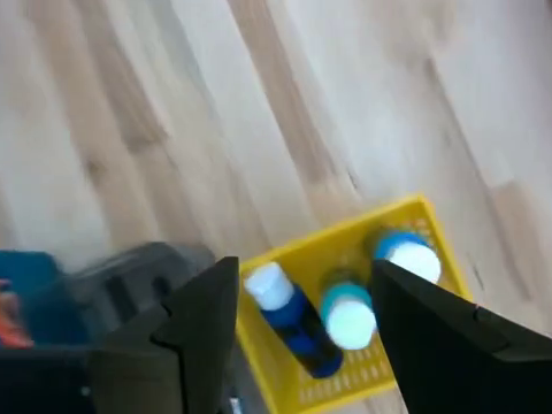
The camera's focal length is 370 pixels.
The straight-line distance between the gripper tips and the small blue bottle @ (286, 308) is 150 mm.
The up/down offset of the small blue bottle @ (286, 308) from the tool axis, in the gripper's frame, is 95 mm down.
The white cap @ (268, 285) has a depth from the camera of 245 mm.
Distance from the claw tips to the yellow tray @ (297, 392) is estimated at 204 mm.
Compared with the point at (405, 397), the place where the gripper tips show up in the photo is higher.
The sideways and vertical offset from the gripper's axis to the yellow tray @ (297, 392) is 9 mm right and 168 mm down.
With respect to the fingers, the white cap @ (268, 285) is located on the left.
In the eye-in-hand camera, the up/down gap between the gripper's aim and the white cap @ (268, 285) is 78 mm down.
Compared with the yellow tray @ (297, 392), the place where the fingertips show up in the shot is higher.
